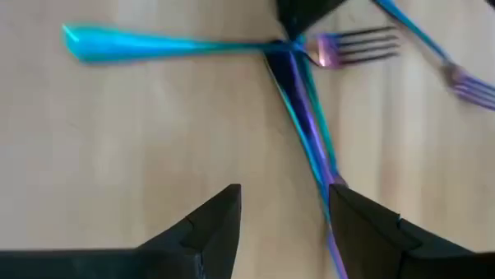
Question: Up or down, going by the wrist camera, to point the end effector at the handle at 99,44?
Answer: up

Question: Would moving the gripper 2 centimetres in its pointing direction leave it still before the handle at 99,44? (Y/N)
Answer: Y

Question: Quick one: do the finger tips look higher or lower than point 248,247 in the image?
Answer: higher

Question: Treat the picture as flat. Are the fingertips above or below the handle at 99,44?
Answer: below

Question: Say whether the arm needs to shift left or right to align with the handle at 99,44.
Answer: left

